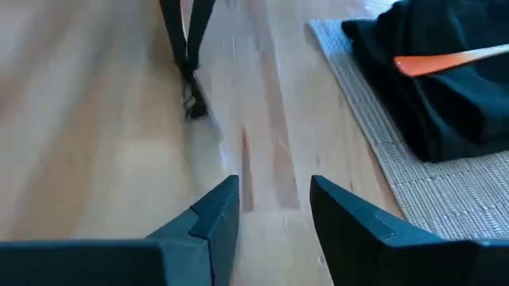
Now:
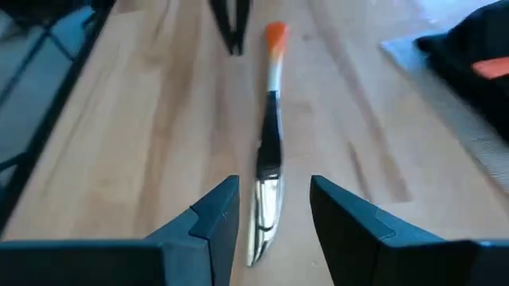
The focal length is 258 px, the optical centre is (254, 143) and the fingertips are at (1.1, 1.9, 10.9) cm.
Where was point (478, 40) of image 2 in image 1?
[403, 31]
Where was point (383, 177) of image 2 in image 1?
[273, 172]
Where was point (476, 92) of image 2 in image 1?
[392, 89]
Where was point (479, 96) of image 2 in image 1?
[394, 94]
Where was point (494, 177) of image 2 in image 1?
[391, 187]
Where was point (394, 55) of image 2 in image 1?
[317, 34]
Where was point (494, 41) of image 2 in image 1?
[419, 36]
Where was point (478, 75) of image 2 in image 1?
[398, 70]
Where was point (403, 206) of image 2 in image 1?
[291, 215]
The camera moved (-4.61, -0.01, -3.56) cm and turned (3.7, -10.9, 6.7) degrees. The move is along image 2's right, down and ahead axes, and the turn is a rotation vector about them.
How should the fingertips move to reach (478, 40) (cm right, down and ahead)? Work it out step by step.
Same point in image 1: (403, 31)
Lens distortion: small
With the camera's turn undone = (403, 31) rotated by (-3.7, 10.9, -6.7) degrees = (456, 15)
Shift in y = 15 - 40 = -25 px
Pixels from centre = 15 - 143 = -128 px
Depth = (focal length * move down - pixels from centre * move ahead) / shift = (258 * (-0.01) - (-128) * (-3.56)) / (-25) = (-2.58 - 455.68) / (-25) = -458.26 / (-25) = 18.3 cm
Right of the camera: about 16.1 cm
Down from the camera: about -7.5 cm
Offset = (right, down, depth) - fingertips = (16.1, -7.5, 18.3) - (1.1, 1.9, 10.9) = (15.0, -9.4, 7.4) cm
Between the fingers? no
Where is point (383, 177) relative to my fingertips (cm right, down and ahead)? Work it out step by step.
Same point in image 1: (273, 172)
Lens distortion: small
With the camera's turn undone = (273, 172) rotated by (-3.7, 10.9, -6.7) degrees = (328, 185)
Shift in x = 328 - 383 = -55 px
Pixels from centre = 328 - 254 = 74 px
Depth = (focal length * move right - pixels from centre * move ahead) / shift = (258 * (-4.61) - 74 * (-3.56)) / (-55) = (-1189.38 - (-263.44)) / (-55) = -925.94 / (-55) = 16.8 cm
Right of the camera = (x - centre x) * depth / focal length = (383 - 254) * 16.8 / 258 = 8.4 cm
Down from the camera = (y - centre y) * depth / focal length = (177 - 143) * 16.8 / 258 = 2.2 cm
Offset = (right, down, depth) - fingertips = (8.4, 2.2, 16.8) - (1.1, 1.9, 10.9) = (7.3, 0.3, 5.9) cm
Between the fingers? no
